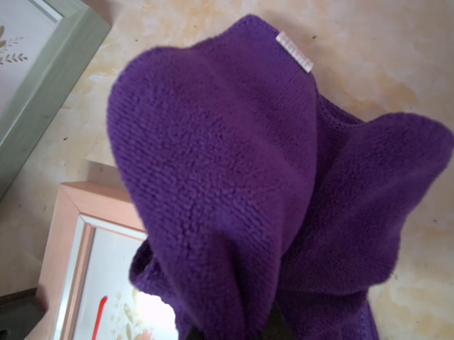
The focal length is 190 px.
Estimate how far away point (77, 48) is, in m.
0.145
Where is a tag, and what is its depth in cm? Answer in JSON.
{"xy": [305, 63], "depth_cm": 10.6}
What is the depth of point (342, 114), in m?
0.112
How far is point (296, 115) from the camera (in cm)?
9.4
